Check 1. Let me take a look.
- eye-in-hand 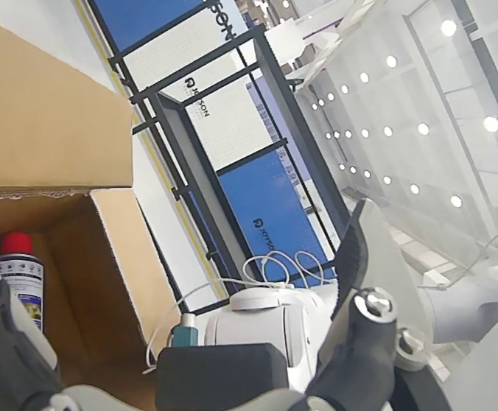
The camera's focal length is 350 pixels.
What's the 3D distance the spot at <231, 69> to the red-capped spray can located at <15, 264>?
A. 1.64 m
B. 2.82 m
B
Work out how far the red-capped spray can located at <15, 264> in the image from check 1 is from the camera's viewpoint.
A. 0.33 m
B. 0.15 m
A
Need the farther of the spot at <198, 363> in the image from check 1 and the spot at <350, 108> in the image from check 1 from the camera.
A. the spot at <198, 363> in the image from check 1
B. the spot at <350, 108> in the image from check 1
B
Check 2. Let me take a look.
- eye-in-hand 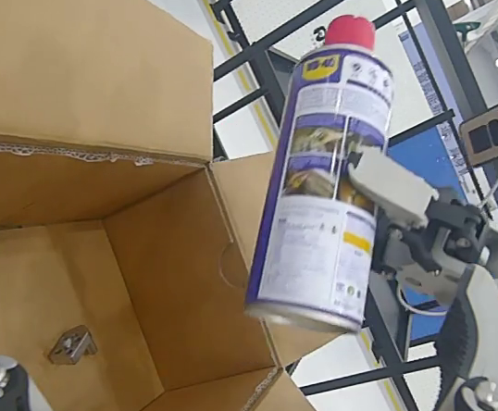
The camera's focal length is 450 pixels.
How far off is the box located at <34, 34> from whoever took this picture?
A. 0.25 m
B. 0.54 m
A
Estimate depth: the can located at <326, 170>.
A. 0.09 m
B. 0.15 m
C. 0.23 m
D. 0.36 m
C
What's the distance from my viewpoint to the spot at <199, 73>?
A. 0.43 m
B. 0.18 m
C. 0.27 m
A
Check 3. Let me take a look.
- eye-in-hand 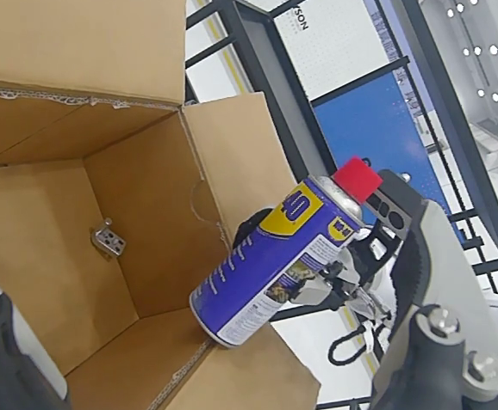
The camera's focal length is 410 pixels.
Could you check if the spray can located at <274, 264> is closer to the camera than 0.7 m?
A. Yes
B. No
A
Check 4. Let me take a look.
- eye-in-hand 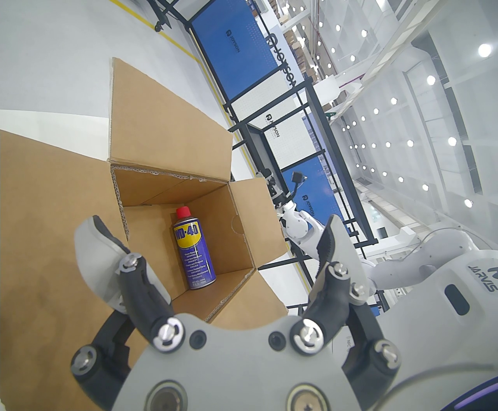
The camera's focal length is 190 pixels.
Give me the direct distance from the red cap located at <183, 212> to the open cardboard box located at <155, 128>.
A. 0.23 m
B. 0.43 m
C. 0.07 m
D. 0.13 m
A
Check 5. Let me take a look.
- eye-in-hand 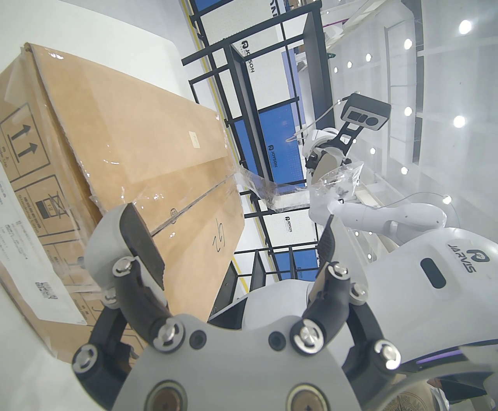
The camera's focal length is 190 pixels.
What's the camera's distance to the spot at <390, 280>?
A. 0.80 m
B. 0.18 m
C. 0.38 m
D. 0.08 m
C
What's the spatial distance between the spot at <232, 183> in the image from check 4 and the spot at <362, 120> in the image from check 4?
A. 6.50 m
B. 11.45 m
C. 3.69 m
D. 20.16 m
A
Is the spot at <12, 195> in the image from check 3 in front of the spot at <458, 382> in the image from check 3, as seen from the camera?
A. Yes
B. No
B
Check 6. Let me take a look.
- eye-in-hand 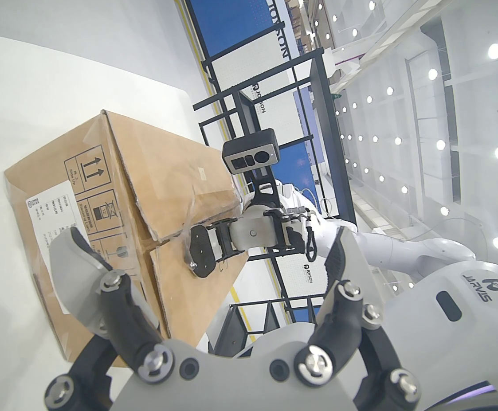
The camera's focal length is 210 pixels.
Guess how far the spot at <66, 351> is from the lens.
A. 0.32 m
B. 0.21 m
B
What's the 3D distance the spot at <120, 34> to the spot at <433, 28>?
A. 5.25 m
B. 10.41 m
A
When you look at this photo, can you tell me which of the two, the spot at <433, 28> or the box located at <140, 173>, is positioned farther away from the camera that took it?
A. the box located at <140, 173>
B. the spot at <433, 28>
B
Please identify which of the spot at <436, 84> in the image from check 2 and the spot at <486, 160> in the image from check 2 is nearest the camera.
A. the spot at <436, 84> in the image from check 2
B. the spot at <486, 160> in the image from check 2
B
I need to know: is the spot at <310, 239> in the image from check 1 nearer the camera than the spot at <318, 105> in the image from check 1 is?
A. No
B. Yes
B
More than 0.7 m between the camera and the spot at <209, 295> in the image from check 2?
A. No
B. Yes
A
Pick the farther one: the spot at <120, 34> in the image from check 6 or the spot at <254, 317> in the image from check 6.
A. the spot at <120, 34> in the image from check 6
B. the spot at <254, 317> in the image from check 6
B
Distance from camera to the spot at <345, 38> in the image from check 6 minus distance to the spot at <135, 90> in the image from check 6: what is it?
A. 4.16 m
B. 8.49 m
A
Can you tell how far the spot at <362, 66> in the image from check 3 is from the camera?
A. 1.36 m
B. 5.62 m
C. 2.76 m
C
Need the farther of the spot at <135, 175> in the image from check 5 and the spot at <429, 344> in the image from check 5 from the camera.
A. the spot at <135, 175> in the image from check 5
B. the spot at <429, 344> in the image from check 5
B
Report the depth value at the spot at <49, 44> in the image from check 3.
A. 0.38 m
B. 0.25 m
B
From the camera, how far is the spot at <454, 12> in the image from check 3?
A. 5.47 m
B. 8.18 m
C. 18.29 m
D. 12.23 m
A
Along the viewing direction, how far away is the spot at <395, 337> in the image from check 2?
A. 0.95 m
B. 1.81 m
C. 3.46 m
A
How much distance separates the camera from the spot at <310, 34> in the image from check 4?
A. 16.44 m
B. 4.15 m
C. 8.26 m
B
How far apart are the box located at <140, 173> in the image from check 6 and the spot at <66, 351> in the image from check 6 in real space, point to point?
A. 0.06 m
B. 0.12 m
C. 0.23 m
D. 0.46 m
C
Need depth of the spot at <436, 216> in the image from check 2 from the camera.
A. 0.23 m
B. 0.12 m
A
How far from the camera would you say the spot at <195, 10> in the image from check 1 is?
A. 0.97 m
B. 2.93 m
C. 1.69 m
B
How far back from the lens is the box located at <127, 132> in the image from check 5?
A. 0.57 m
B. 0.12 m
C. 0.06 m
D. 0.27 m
B
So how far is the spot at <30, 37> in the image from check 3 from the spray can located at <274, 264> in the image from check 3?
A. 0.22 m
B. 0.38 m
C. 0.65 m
A
